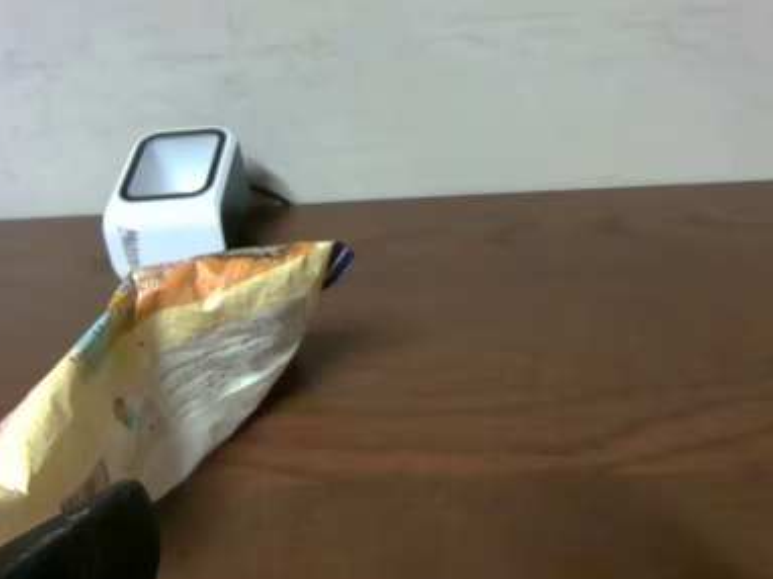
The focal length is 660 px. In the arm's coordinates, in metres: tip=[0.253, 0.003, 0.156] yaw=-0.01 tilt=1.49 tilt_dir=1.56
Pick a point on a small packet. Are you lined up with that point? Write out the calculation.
Small packet: at (166, 375)
Spot straight below the gripper: below the picture
Error right in the picture ≈ -0.152 m
Error up in the picture ≈ 0.180 m
Picture right, in the arm's axes = (cos(yaw), sin(yaw)) = (cos(-0.01), sin(-0.01)) = (1.000, -0.010)
Picture up, in the arm's axes = (-sin(yaw), cos(yaw)) = (0.010, 1.000)
Move = error right × picture right + error up × picture up = -0.152 × (1.000, -0.010) + 0.180 × (0.010, 1.000) = (-0.150, 0.182) m
Goal = tip + move = (0.253, 0.003) + (-0.150, 0.182) = (0.103, 0.185) m
Distance to move = √((-0.150)² + 0.182²) = 0.236 m
Lined up (within 0.02 m)? 0.236 ≥ 0.02, so no
